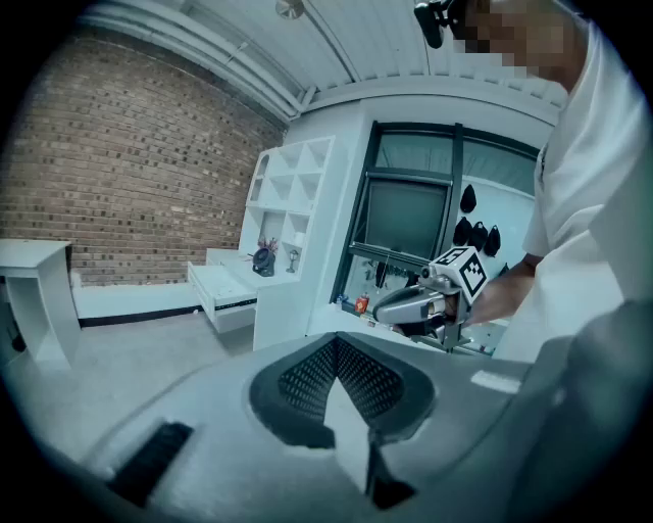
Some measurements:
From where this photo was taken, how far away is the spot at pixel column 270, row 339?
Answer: Roughly 102.7 cm.
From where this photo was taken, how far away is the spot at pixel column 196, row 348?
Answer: Roughly 96.9 cm.
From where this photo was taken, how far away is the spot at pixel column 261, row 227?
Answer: Roughly 179.8 cm.
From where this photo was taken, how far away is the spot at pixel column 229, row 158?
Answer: Roughly 131.6 cm.
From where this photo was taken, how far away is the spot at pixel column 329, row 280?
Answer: Roughly 153.0 cm.
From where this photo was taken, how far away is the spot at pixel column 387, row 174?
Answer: Roughly 139.3 cm.
